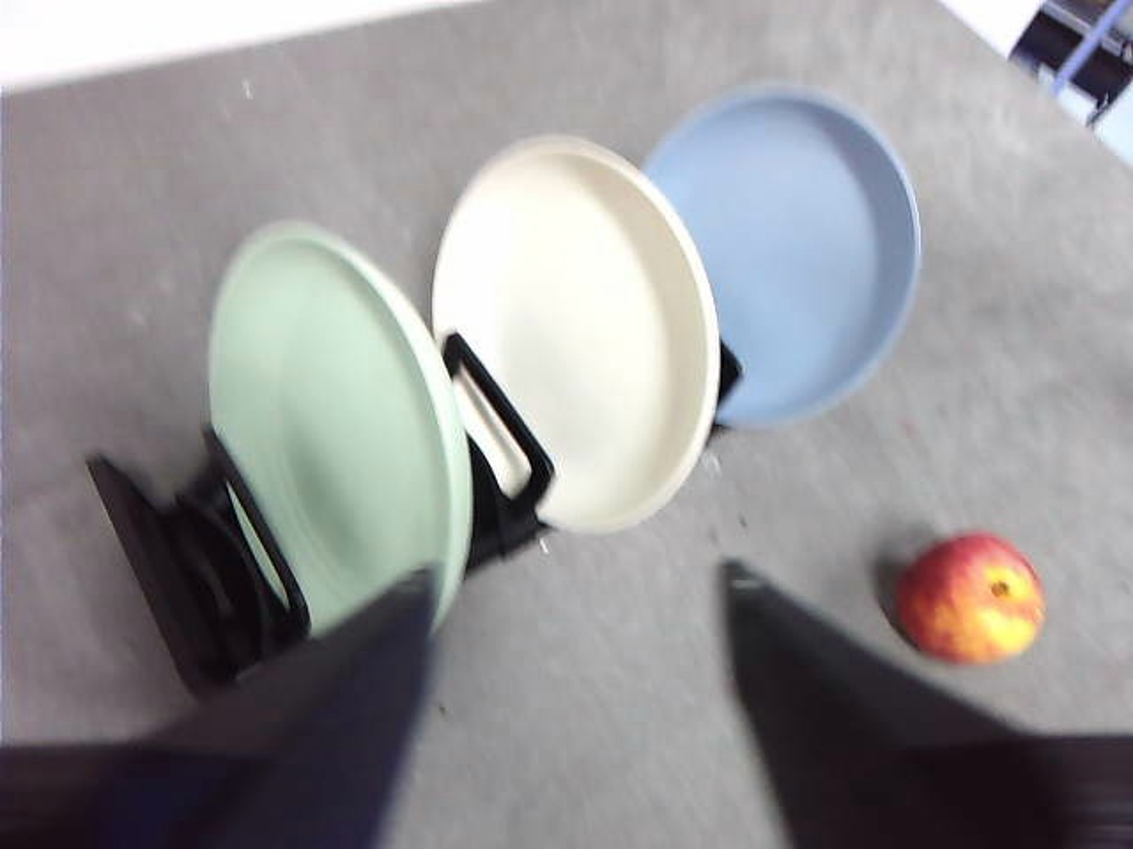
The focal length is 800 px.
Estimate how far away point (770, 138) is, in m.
0.474
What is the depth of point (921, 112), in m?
0.774
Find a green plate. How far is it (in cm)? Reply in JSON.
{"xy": [331, 402], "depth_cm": 39.7}
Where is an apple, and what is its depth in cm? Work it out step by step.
Pixel: (969, 596)
Edge pixels: (902, 623), (1038, 578)
Span in the image = √((1038 − 902)² + (623 − 578)²) = 143 px
True span ≈ 7.8 cm
Distance from the camera = focal length × true span / span in the image = 800 × 7.8 / 143 = 43.6 cm
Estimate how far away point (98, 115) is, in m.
0.578
